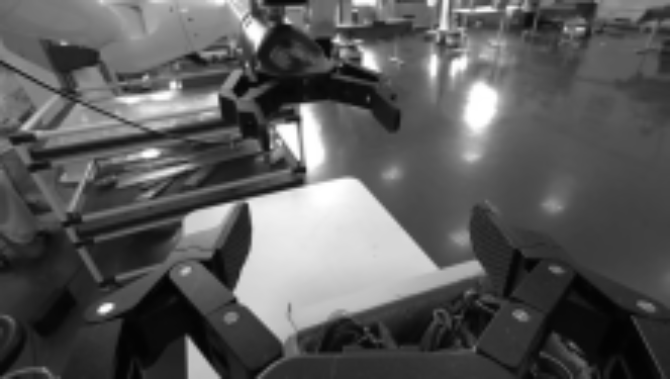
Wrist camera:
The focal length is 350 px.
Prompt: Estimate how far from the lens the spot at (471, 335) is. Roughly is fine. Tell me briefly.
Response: Somewhere near 16 inches.

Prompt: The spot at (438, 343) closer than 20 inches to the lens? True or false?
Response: true

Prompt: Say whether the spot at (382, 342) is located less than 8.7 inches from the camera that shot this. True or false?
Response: false

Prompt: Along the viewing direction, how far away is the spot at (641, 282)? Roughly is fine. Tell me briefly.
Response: Somewhere near 65 inches.

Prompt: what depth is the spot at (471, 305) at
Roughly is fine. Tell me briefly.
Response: Close to 16 inches.

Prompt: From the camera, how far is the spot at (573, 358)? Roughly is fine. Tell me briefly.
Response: The depth is 15 inches.

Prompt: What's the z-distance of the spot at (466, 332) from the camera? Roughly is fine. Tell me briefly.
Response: It's roughly 16 inches from the lens.

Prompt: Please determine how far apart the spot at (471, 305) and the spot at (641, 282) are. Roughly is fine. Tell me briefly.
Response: 73 inches or so.

